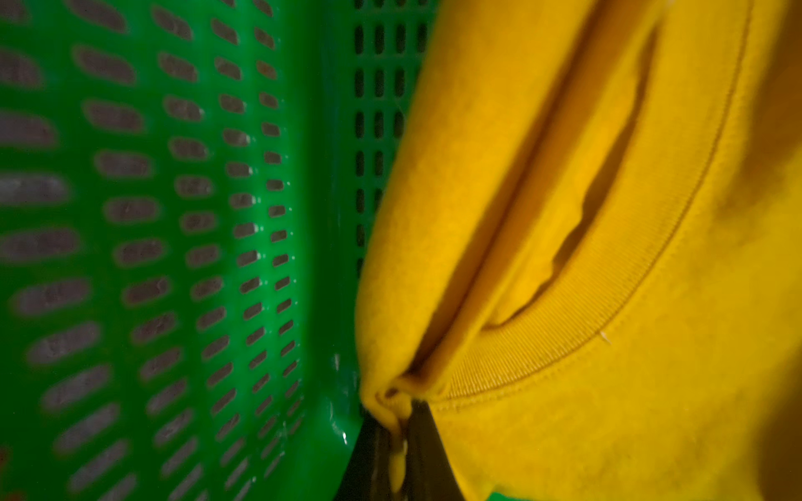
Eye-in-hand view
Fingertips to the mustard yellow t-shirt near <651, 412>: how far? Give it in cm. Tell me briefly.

Straight-line range from the fingertips to the mustard yellow t-shirt near <651, 412>: 9.8 cm.

